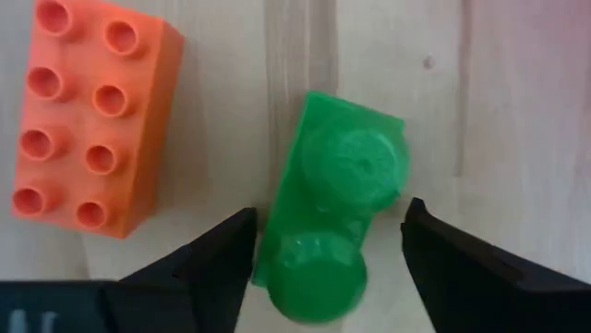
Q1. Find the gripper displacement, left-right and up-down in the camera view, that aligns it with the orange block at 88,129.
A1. left: 6.9 centimetres; up: 3.7 centimetres

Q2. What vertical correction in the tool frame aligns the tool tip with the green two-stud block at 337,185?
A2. up: 2.6 centimetres

